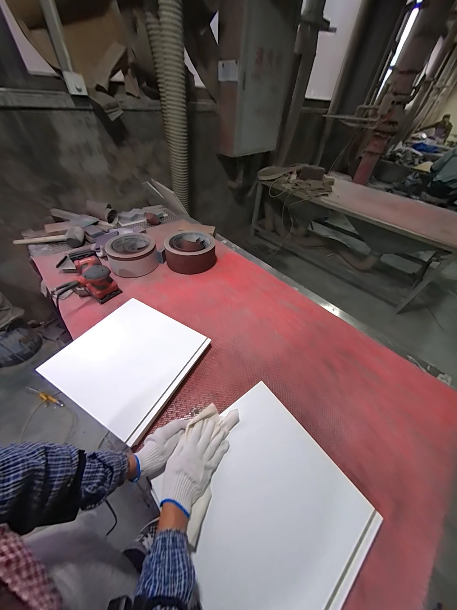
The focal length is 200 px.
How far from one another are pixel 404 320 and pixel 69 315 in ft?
7.900

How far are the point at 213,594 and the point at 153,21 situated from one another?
2.333m

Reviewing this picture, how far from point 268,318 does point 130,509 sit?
40.73 inches

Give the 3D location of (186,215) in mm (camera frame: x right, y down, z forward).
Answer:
(-315, -668, 1529)

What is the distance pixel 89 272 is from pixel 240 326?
2.062ft

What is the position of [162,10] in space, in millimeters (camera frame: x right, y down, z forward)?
(-353, -1564, 1083)

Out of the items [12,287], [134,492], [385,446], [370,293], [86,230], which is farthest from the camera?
[370,293]

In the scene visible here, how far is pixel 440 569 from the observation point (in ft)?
2.916

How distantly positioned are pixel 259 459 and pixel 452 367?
1.810 metres

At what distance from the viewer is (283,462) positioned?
1.683ft

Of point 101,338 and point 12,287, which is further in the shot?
point 12,287

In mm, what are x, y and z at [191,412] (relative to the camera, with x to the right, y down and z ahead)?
(-108, 315, 600)

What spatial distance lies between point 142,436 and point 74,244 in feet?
3.498

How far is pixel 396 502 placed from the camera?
47.0 cm

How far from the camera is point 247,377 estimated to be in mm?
670

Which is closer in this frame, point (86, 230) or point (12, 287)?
point (86, 230)

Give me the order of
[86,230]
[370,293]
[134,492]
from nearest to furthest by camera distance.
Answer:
[134,492], [86,230], [370,293]

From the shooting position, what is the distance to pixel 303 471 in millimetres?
494

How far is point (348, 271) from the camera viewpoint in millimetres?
2315

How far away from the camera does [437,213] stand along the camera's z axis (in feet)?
6.184

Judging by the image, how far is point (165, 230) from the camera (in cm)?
130.8

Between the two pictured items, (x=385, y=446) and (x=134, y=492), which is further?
(x=134, y=492)

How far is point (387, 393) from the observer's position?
2.098 ft
